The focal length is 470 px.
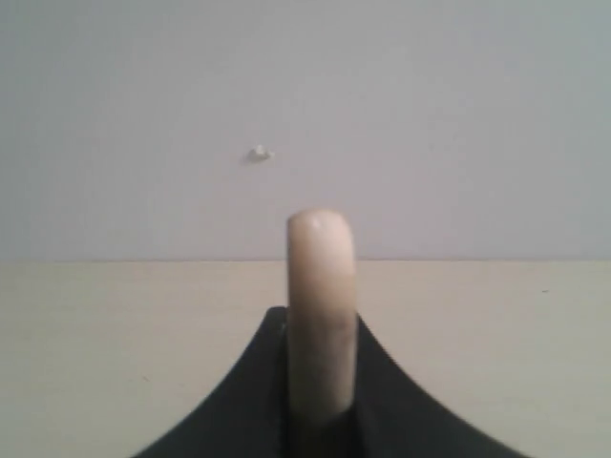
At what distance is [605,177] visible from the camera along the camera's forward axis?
0.448 metres

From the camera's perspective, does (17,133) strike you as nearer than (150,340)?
No

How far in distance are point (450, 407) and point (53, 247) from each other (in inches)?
18.56

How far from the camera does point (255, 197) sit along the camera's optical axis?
0.503 m

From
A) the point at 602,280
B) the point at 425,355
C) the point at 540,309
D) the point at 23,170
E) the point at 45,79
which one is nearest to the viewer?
the point at 425,355

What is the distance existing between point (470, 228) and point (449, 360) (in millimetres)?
173

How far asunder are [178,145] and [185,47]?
3.87 inches

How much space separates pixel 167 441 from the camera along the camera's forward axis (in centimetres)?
6.6

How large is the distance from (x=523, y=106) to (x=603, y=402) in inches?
9.96

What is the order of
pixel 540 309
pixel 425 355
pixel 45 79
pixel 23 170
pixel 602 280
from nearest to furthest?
1. pixel 425 355
2. pixel 540 309
3. pixel 602 280
4. pixel 45 79
5. pixel 23 170

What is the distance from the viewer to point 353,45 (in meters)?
0.432

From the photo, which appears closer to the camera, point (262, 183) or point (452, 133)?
point (452, 133)

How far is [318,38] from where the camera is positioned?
43.4 centimetres

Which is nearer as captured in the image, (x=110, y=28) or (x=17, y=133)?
(x=110, y=28)

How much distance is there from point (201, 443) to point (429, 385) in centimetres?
29.9

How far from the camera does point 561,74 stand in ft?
1.373

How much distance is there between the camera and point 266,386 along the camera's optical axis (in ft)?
0.265

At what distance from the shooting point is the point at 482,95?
1.423 ft

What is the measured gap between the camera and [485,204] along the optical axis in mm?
473

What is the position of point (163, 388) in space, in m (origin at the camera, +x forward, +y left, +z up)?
(0.351, 0.104, -0.132)

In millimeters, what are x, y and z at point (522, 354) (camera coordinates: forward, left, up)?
(353, -163, -107)

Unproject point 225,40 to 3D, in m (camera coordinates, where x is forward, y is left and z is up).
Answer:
(0.445, 0.073, 0.160)

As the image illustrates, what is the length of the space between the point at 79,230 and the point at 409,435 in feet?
1.817
